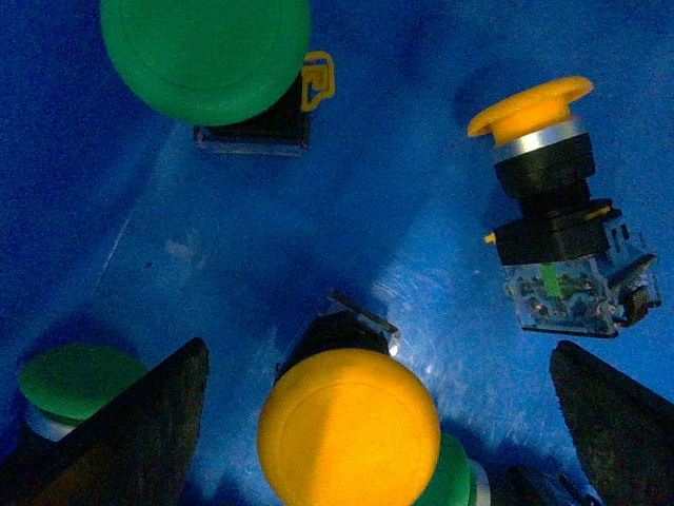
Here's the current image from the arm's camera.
Need depth of the yellow button at [349, 427] from the camera. No need to be exact. Answer: From where the picture was taken, the yellow button at [349, 427] is about 8 centimeters away.
Estimate the camera's range to the surface at [74, 261]. No need to be exact. Answer: From where the picture was taken, the surface at [74, 261] is about 13 centimeters away.
How far off is the yellow button at [349, 427] from the surface at [74, 261]? No need to be exact. Answer: Measured point to point, the surface at [74, 261] and the yellow button at [349, 427] are 10 centimeters apart.
Estimate depth: the surface at [288, 236]. No need to be exact. Answer: The estimated depth of the surface at [288, 236] from the camera is 15 centimeters.
How far back from the lens is the surface at [443, 273]? No need to be exact. Answer: Judging by eye, the surface at [443, 273] is 16 centimeters from the camera.
Camera distance of the surface at [38, 317]? No need to be exact. Answer: From the viewpoint of this photo, the surface at [38, 317] is 13 centimeters away.
